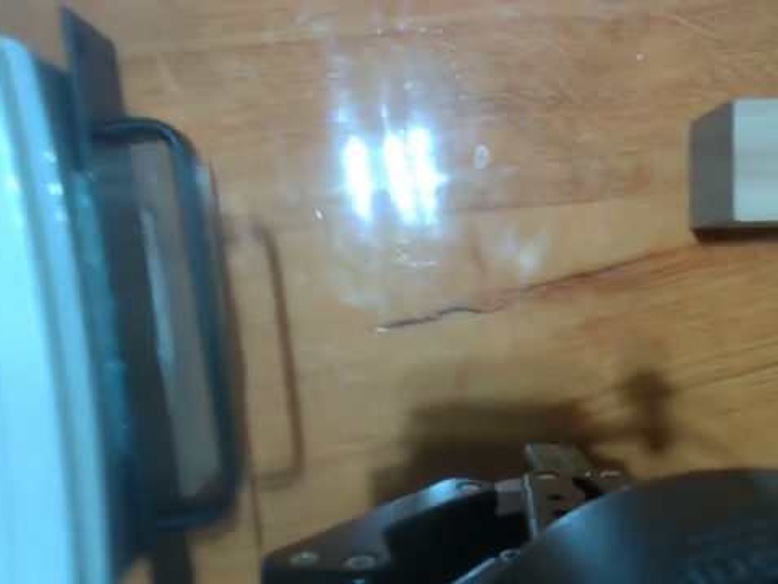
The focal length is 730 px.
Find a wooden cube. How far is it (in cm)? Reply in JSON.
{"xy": [770, 145], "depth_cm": 35.2}
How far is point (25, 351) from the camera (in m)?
0.206
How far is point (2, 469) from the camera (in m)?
0.206
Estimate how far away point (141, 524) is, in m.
0.250
